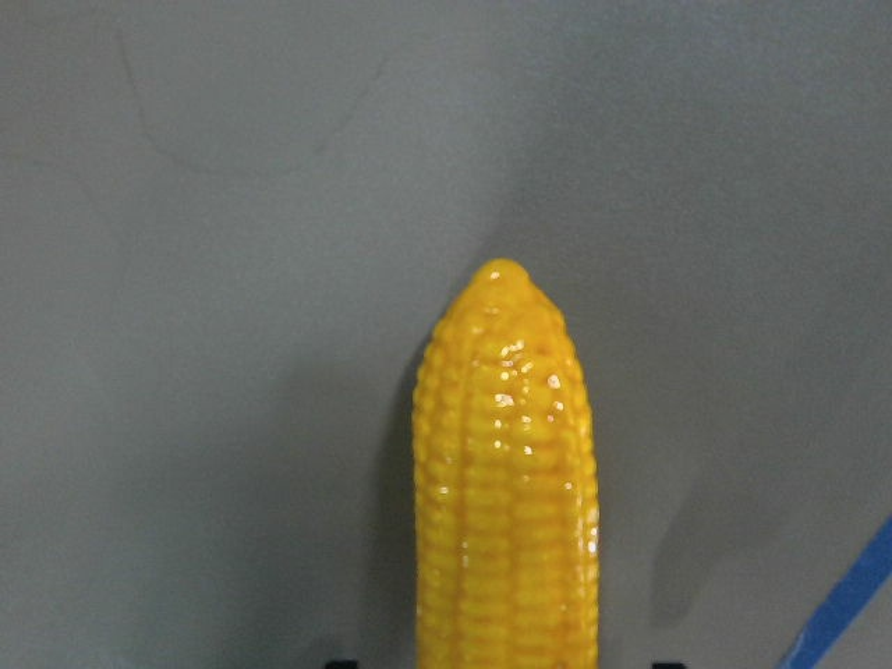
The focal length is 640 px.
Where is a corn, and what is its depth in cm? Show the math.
Location: (506, 488)
Endpoints: (415, 466), (594, 463)
Size in pixels = √((594 - 415)² + (466 - 463)²) = 179 px
True size ≈ 3.6 cm
Distance = focal length · true size / size in pixels = 640 · 3.6 / 179 = 12.9 cm
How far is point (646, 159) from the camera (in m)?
0.146
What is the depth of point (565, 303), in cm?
15.3
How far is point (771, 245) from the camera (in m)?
0.149
